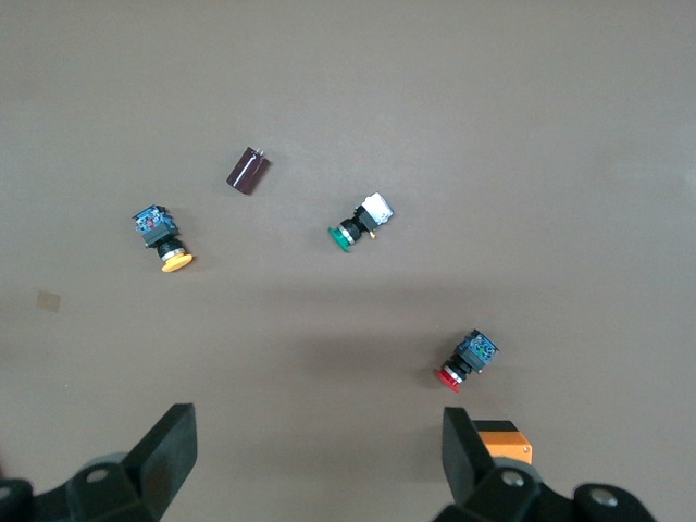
Approach-axis distance from fingertips to the red button @ (468, 362), please. No need to be exact. Answer: 0.35 m
Would the gripper have to move left or right to meet the red button @ (468, 362)? Answer: right
